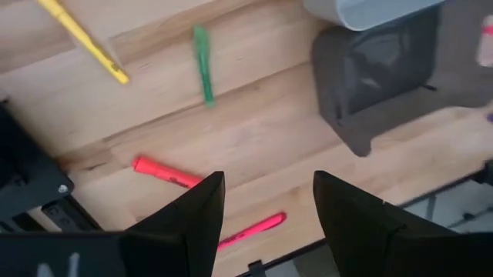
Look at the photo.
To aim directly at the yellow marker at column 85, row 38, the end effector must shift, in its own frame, up.
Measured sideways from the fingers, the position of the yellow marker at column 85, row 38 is 6.4 inches left.
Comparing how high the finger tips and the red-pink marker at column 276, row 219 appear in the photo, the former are higher.
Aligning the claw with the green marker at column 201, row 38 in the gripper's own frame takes 2.4 inches left and 2.7 inches up.
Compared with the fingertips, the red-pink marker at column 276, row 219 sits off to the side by 1.3 inches right.
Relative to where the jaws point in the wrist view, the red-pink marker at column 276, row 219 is 8.0 inches down.
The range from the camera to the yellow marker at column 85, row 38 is 9.1 inches.
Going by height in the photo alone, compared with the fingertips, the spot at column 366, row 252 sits lower.
